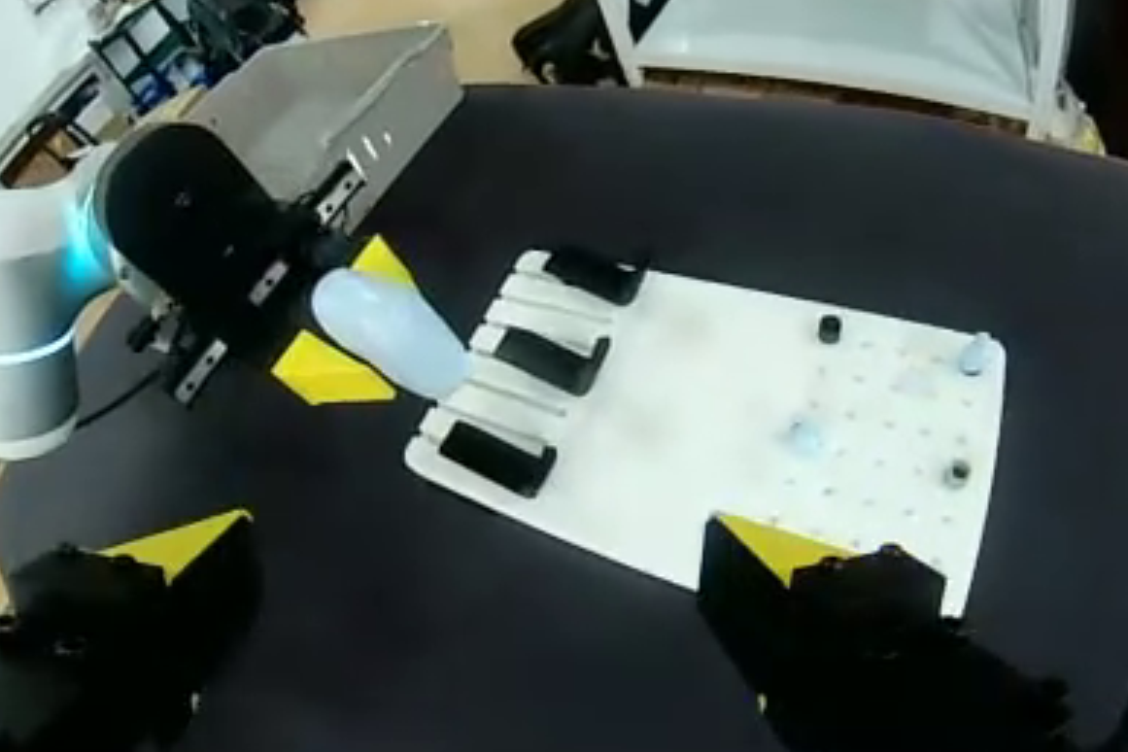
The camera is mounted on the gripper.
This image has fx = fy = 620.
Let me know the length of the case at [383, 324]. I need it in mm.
57
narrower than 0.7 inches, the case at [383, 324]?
No
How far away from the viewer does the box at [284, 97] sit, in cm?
72
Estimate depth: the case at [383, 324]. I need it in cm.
19
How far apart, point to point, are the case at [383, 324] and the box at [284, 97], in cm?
64
